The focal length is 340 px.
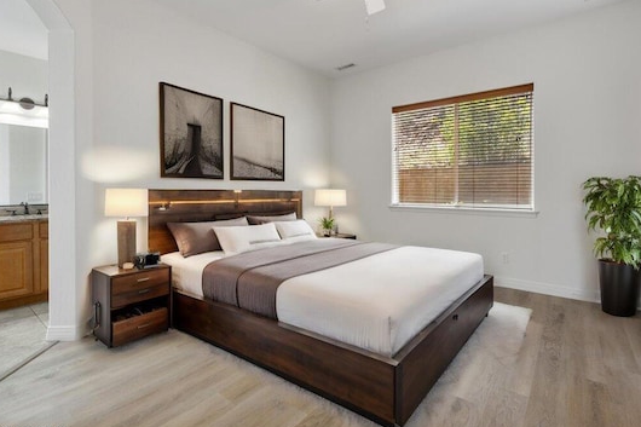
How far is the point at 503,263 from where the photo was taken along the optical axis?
13.5 ft

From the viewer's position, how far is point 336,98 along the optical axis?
555 cm

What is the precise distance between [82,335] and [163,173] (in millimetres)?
1572

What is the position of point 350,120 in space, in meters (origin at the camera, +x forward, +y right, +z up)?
(5.40, 0.49, 1.52)

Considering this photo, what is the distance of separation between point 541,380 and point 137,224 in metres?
3.49

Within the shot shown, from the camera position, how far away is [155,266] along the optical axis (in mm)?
2937

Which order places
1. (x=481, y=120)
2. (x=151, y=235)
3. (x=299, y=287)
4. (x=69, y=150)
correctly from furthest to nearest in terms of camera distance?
(x=481, y=120)
(x=151, y=235)
(x=69, y=150)
(x=299, y=287)

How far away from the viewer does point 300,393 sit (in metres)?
2.11

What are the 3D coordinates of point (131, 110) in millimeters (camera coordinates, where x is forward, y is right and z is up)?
(3196, -1769, 972)

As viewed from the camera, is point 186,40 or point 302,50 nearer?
point 186,40

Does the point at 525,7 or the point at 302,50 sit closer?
the point at 525,7

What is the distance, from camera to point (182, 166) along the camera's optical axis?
3629 mm

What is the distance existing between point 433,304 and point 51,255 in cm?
302

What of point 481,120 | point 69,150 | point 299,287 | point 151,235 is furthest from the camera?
point 481,120

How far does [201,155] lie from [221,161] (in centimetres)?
28

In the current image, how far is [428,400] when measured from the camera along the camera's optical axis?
201cm

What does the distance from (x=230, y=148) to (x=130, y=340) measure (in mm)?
2274

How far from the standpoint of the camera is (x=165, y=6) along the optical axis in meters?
3.39

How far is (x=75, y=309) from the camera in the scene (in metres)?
2.87

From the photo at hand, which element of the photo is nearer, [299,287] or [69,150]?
[299,287]

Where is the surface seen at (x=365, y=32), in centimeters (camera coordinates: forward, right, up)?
(387, 54, 215)

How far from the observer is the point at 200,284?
2.88 meters

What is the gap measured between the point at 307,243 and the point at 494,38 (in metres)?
3.34
